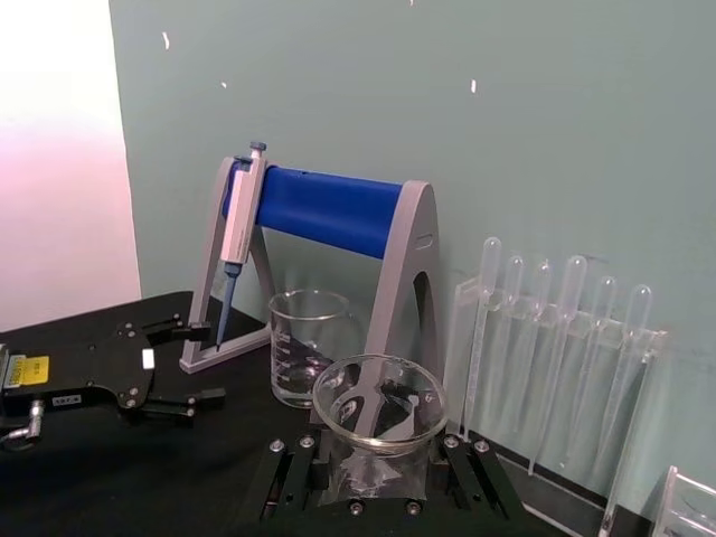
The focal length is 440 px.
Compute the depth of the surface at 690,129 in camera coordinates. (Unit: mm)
312 mm.
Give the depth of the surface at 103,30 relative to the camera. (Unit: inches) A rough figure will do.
34 in.
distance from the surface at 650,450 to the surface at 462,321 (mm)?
190 mm.
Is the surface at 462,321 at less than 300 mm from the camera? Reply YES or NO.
NO.
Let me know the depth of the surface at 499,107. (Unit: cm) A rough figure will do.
40 cm.
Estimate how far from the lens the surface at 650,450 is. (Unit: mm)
372 mm.
